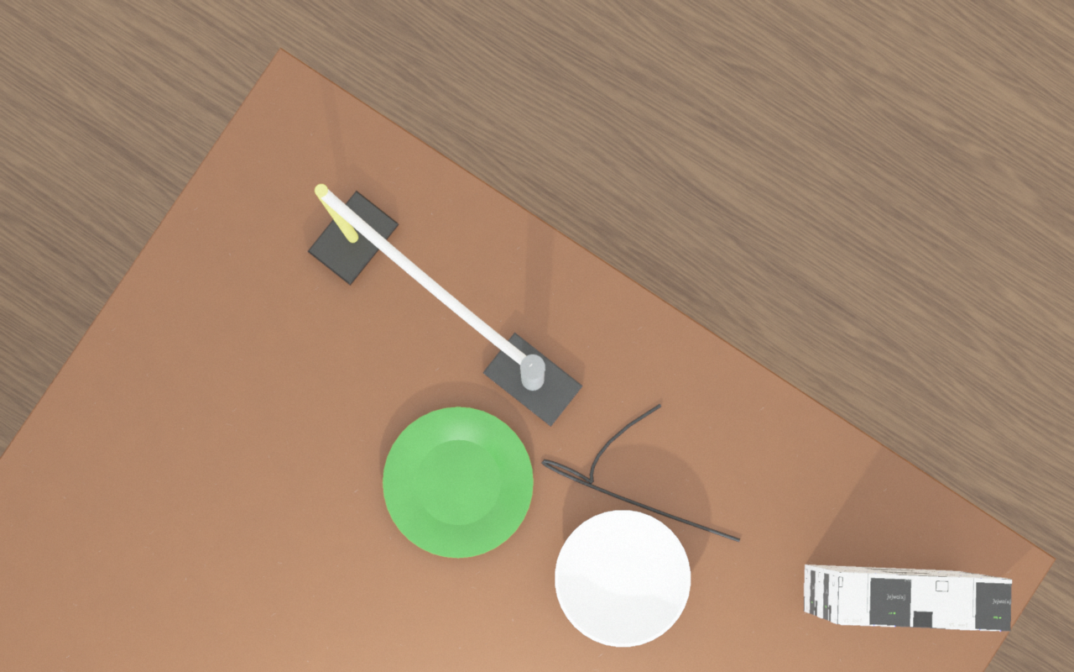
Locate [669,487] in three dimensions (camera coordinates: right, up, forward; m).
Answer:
(0.165, -0.188, 2.601)

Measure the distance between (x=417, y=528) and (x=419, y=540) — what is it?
0.049 feet

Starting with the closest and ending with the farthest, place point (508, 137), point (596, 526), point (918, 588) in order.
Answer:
point (918, 588) → point (596, 526) → point (508, 137)

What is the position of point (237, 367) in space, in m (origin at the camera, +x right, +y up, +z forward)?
(-0.374, -0.039, 2.613)

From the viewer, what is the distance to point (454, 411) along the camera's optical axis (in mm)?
2593

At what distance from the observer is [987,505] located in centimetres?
350.7

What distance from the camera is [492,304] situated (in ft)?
8.595

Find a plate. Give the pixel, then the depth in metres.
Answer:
[457,482], 2.598 metres

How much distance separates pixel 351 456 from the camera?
260.4 cm

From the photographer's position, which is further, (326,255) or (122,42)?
(122,42)

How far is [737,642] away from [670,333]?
1.283ft

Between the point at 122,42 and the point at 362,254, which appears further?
the point at 122,42

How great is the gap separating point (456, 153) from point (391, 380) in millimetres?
1012

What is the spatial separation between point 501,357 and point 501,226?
16.7 cm

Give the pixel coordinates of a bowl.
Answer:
(623, 578)

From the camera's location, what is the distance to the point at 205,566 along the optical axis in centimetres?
259.3

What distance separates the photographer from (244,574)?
102.05 inches

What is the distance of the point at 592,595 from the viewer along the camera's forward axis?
2.586 m

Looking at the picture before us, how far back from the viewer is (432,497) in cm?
259.6
